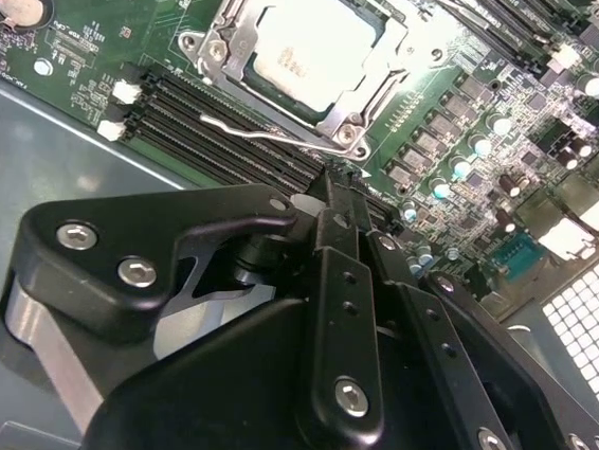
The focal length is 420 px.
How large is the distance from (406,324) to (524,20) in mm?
151

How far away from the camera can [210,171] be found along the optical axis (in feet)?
0.709

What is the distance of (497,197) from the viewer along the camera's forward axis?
0.219 meters

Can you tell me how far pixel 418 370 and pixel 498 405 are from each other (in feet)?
0.094

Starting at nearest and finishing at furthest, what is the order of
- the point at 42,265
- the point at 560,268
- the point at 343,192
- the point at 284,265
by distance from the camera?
the point at 42,265, the point at 284,265, the point at 343,192, the point at 560,268

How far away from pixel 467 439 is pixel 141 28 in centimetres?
19.1

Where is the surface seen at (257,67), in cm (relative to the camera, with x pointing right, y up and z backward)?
(-1.8, 6.8, -18.1)

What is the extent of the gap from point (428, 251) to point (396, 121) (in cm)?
7.8

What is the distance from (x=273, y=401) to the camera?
65 mm

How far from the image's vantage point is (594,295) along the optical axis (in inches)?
7.49

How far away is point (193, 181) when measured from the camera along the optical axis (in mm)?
220

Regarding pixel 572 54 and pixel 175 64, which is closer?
pixel 572 54

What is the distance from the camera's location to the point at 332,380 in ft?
0.211

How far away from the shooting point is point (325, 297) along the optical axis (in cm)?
8.3

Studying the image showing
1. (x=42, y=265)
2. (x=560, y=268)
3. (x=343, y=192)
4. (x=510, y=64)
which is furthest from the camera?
(x=560, y=268)

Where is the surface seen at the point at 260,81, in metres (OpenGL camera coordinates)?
(-0.017, 0.064, -0.185)

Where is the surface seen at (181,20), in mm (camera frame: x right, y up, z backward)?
(-51, 88, -178)

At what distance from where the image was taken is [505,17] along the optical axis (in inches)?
6.69

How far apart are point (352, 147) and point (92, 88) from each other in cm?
12.7

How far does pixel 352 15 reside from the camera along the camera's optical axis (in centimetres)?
16.8

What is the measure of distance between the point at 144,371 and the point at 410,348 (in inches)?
2.01

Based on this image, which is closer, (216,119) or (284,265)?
(284,265)

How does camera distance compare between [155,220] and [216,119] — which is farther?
[216,119]
